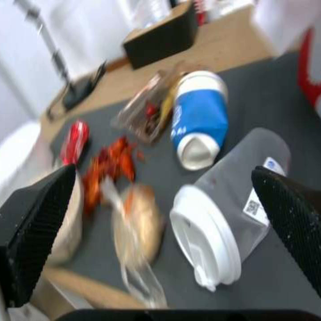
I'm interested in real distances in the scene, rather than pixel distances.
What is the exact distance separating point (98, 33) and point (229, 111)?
601mm

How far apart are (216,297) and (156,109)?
320mm

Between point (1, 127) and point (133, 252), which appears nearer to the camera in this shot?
point (133, 252)

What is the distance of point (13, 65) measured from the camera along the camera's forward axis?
111.2cm

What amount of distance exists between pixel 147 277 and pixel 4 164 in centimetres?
57.7

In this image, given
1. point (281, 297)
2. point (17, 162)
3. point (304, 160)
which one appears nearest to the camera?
point (281, 297)

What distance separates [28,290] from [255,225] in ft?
0.69

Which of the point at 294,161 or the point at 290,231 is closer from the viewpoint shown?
the point at 290,231

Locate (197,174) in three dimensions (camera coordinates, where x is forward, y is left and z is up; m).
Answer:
(0.360, -0.060, -0.017)

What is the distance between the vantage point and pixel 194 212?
8.67 inches

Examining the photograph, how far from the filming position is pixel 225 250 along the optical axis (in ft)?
0.68

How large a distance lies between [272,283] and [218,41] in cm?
49.7

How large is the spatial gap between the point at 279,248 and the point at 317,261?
192 mm

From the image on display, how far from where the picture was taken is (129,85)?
0.70 metres

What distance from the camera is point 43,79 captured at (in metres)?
1.11

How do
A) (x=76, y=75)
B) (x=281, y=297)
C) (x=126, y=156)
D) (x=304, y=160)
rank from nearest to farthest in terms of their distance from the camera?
(x=281, y=297) < (x=304, y=160) < (x=126, y=156) < (x=76, y=75)

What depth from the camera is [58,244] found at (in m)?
0.32

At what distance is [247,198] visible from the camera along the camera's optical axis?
0.24 m

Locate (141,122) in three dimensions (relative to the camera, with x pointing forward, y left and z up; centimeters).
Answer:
(50.7, 4.6, 6.7)

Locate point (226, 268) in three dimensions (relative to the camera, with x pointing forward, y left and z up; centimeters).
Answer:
(21.0, -6.2, -7.7)

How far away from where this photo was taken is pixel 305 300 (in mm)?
217

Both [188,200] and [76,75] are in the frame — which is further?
[76,75]

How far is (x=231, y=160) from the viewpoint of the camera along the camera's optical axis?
0.28 meters
